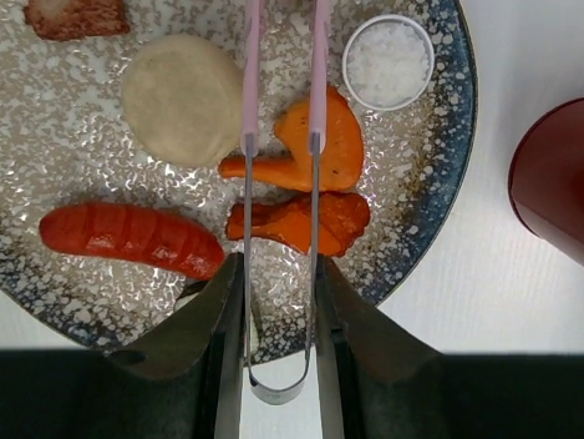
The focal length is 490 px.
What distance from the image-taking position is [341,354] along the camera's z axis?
8.4 centimetres

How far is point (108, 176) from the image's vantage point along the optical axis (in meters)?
0.252

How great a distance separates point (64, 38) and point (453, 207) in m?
0.219

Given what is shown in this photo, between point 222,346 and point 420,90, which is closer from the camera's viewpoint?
point 222,346

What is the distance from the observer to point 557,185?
230mm

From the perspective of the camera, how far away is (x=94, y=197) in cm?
25.6

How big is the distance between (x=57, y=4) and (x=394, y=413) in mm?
234

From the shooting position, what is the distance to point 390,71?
21.4 cm

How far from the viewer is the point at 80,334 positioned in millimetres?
269

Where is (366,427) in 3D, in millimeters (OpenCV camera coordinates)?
(9, 26, 61)

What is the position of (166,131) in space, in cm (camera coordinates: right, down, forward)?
(-5.6, -3.9, 21.4)

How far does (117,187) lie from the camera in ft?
0.836

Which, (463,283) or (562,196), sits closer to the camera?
(562,196)

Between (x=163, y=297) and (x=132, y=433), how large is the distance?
0.240 metres

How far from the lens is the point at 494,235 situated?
11.15 inches

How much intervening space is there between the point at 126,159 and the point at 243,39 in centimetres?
8.5

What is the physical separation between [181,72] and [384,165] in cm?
11.6

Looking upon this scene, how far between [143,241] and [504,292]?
21.4 cm

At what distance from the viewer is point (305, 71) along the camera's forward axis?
239mm

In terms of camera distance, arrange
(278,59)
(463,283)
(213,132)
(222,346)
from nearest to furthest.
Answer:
(222,346) → (213,132) → (278,59) → (463,283)

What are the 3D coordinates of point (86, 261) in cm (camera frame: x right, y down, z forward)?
(-11.4, 2.3, 26.8)

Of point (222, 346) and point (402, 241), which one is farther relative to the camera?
point (402, 241)

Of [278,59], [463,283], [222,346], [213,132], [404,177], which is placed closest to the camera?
[222,346]
